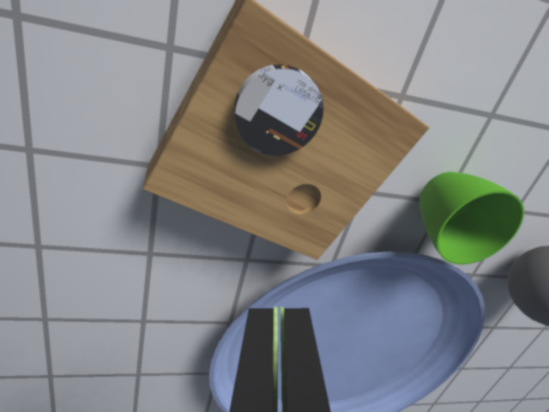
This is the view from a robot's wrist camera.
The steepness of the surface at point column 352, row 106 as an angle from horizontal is 0 deg.
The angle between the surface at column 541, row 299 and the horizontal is 63 deg.
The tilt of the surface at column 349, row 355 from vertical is 90 deg.
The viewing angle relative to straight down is 35 deg.
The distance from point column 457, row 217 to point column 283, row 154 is 0.137 m.
